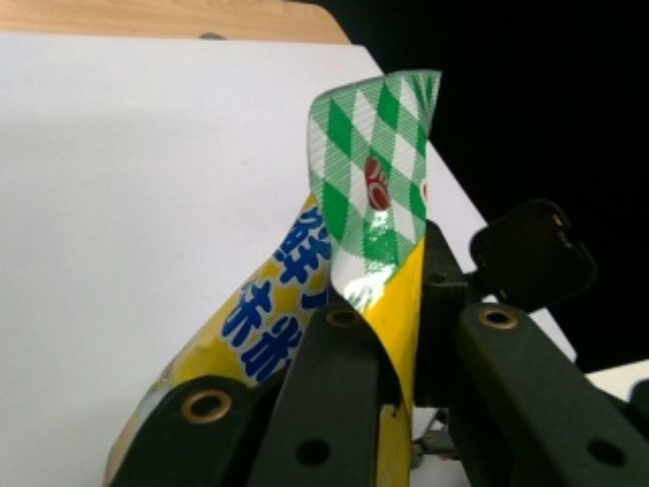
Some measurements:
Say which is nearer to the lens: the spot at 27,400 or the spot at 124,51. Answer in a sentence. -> Measured from the camera, the closer of the spot at 27,400 and the spot at 124,51 is the spot at 27,400.
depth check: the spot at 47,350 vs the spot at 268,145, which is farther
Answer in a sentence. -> In terms of distance to the camera, between the spot at 47,350 and the spot at 268,145 the larger belongs to the spot at 268,145.
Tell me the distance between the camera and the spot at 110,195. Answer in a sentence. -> Along the camera's viewing axis, the spot at 110,195 is 284 mm out.
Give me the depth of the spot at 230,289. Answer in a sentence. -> The picture puts the spot at 230,289 at a depth of 305 mm.
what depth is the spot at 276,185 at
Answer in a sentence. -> The picture puts the spot at 276,185 at a depth of 378 mm.
